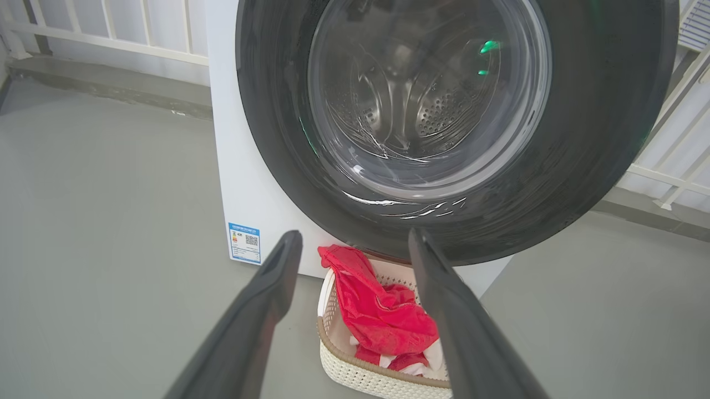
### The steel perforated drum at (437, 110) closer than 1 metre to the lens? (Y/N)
Y

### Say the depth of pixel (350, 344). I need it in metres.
The camera is 0.463 metres from pixel (350, 344).

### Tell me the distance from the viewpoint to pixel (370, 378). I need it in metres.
I'd say 0.386 metres.

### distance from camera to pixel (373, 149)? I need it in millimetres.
I'd estimate 454 millimetres.

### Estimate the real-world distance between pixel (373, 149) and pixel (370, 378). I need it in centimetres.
About 34.5 centimetres.

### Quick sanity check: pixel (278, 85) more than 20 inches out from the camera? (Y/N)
N

